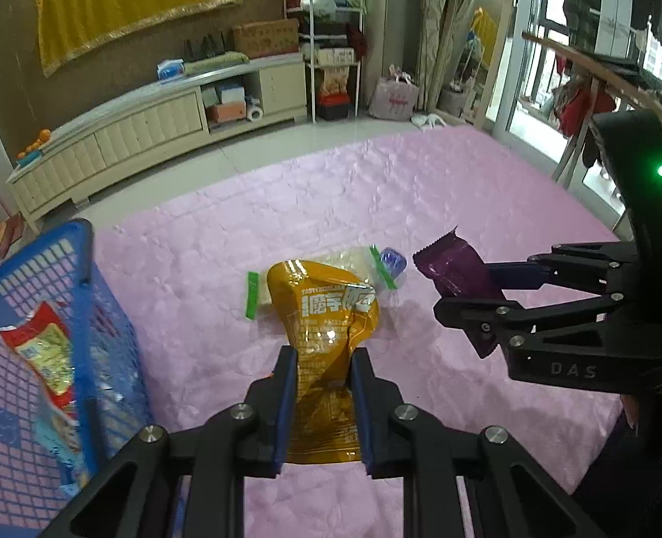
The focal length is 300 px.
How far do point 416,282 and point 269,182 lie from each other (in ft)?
0.809

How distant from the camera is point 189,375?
22.4 cm

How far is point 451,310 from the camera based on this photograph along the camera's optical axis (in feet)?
0.498

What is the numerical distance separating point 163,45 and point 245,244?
1.532m

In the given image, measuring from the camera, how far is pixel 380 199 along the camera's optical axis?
1.261 ft

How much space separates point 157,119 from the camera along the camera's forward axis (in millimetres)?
1069

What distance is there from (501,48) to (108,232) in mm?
1826

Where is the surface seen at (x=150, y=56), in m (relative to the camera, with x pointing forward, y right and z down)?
(1.039, -0.914, -1.106)

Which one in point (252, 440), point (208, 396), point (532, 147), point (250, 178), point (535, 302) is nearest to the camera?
point (252, 440)

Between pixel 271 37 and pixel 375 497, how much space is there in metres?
1.644

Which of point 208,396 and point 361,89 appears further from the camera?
point 361,89

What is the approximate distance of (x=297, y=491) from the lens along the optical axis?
170 millimetres

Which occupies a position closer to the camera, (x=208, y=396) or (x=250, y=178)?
(x=208, y=396)

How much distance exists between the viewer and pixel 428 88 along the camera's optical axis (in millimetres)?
1558

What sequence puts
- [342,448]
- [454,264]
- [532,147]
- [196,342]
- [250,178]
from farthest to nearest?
[532,147] → [250,178] → [196,342] → [454,264] → [342,448]

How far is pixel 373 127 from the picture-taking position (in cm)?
149.3

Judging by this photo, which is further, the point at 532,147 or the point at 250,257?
the point at 532,147

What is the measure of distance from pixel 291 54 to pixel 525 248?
1.443 meters

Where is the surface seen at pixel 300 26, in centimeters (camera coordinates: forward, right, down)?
(115.2, -14.0, -123.4)

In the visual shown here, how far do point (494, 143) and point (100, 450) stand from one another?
2.409 ft

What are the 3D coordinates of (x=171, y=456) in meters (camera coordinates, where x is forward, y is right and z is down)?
(0.058, -0.041, 0.048)

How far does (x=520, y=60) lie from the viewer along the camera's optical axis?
3.486 feet

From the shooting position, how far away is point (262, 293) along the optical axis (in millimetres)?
264
